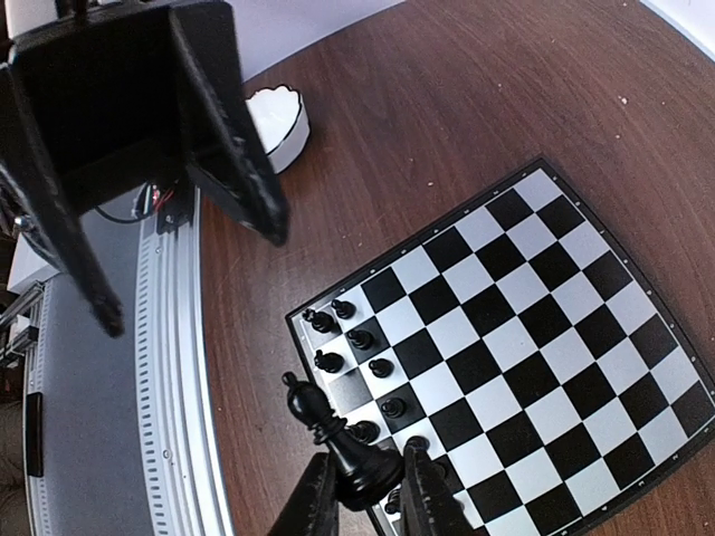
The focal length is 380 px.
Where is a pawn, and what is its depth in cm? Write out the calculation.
Location: (329, 362)
Edge pixels: (314, 359), (342, 365)
Apparent span = sqrt((342 - 314)**2 + (365 - 359)**2) = 29 px
True span ~ 2.4 cm
Distance = focal length * true span / apparent span = 380 * 2.4 / 29 = 31.4 cm
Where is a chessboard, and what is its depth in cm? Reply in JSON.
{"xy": [507, 337], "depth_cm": 26.5}
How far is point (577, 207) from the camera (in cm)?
27.9
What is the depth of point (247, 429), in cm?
33.4
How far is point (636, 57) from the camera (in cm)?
32.1
